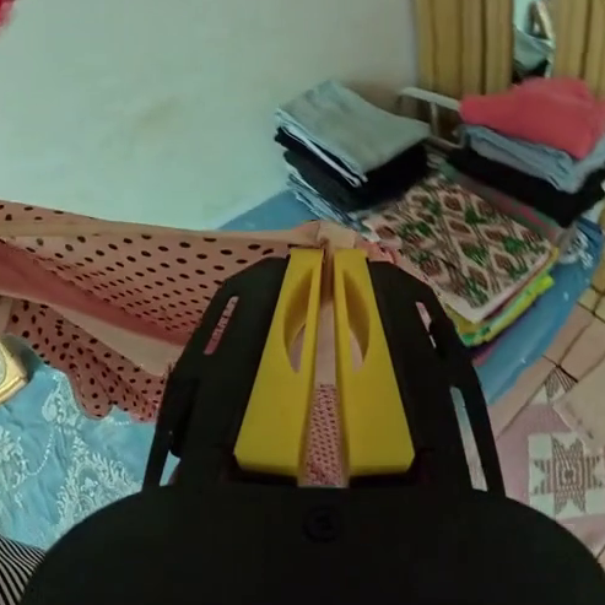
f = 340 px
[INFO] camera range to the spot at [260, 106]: 1.29 meters
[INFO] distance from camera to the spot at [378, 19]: 1.21 meters
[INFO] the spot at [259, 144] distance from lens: 1.42 meters
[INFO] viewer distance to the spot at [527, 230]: 0.84 meters
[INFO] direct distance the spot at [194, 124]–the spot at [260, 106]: 0.29 meters
